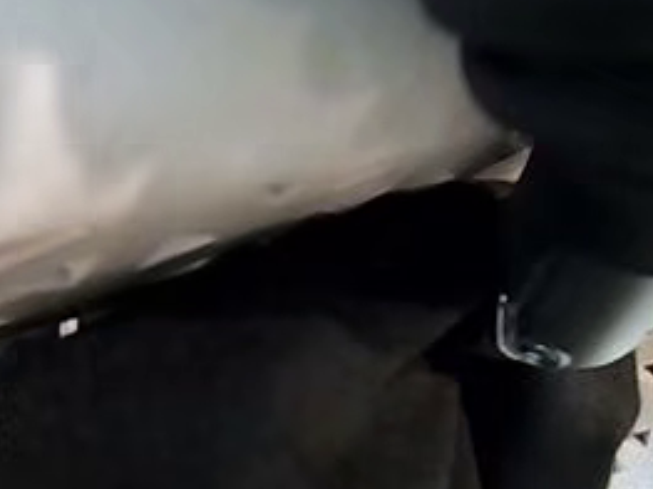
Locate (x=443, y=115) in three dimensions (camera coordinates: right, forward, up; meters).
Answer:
(0.010, 0.079, 0.012)

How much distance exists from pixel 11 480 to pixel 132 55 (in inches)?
1.47

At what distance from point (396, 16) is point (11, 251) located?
36 millimetres

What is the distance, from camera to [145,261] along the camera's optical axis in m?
0.068

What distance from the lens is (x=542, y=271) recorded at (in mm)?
92

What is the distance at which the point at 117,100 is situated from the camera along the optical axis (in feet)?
0.179

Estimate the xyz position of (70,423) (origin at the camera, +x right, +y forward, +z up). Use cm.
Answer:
(-2.4, 6.8, -1.6)

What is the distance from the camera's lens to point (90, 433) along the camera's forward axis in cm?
6.8

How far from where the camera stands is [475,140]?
0.086 m

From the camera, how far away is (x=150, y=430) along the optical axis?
0.228ft

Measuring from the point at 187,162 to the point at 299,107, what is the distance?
0.011 metres

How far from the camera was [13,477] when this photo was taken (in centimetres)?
6.3

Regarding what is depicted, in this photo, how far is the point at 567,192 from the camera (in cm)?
8.2

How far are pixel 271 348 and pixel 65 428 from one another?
0.022 metres

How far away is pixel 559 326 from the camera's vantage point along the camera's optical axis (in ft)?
0.318

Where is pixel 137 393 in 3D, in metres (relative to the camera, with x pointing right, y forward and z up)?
(-0.018, 0.071, -0.014)

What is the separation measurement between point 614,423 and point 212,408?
78mm

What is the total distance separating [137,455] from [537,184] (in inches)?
1.94
